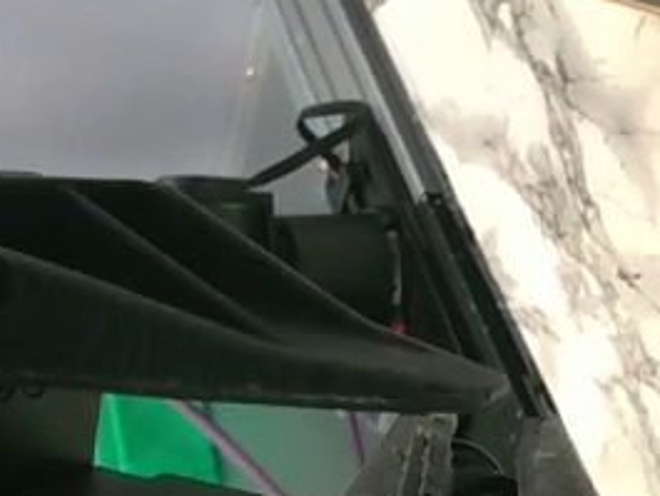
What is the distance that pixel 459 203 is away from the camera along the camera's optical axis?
50.6 cm

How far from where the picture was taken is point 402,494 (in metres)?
0.109

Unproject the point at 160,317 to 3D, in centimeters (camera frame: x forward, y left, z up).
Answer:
(15.7, 2.3, -1.0)

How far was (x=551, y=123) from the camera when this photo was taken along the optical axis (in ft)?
1.391

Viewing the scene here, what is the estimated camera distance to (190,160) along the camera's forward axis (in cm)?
86.4

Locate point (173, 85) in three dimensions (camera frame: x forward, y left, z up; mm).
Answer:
(812, 107, 115)

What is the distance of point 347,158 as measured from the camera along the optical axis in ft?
2.003

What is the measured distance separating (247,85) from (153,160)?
3.82 inches

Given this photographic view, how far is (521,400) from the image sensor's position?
45.7cm

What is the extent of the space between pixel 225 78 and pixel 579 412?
0.478m

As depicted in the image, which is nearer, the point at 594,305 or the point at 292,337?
the point at 292,337

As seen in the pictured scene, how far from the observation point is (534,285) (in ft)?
1.445

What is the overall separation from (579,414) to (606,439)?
20 mm

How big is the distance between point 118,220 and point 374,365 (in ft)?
0.163

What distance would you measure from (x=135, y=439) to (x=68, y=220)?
0.587 meters

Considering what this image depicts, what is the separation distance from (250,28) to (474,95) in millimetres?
339

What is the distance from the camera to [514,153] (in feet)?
1.491

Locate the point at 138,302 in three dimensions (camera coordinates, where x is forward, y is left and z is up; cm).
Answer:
(15.6, 2.6, -0.8)

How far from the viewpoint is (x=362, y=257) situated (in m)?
0.534
